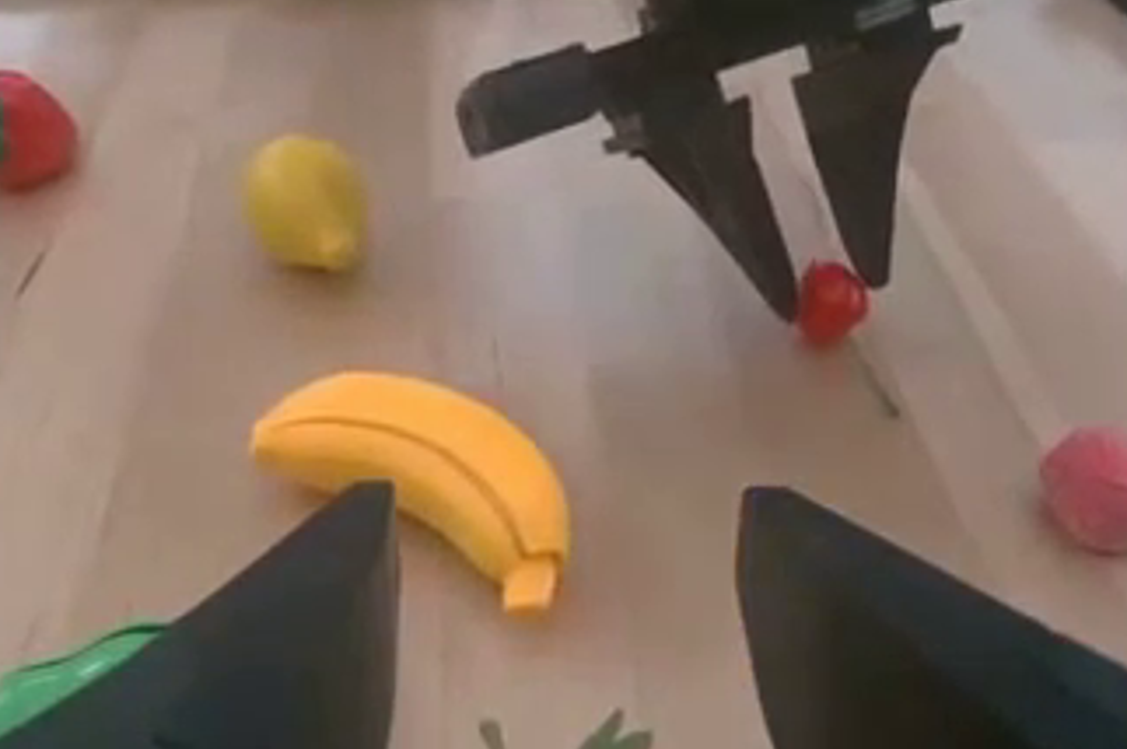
I'd like to know the width of the pear at (299, 190).
41 mm
Estimate the distance between the camera and the banana.
300 mm
Checking: how far is the pear at (299, 190) from my camera right now?
384 mm
